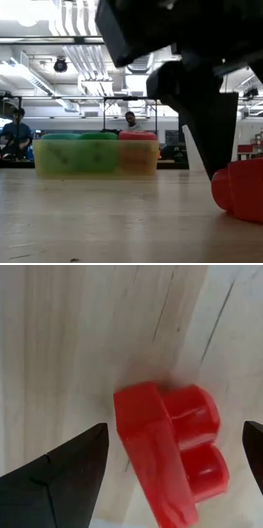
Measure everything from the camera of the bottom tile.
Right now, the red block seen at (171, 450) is 2.4 cm from the gripper tips.
